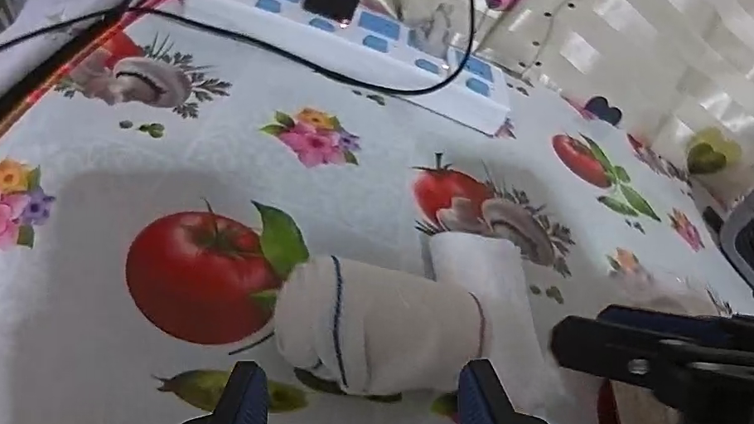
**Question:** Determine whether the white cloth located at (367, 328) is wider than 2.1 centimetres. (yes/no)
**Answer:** yes

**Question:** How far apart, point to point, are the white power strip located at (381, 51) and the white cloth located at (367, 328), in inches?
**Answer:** ~9.6 inches

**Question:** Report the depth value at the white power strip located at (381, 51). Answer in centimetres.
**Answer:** ~35.1 centimetres

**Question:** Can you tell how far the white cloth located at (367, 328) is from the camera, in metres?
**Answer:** ~0.175 metres

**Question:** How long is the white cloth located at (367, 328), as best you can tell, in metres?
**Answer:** ~0.078 metres

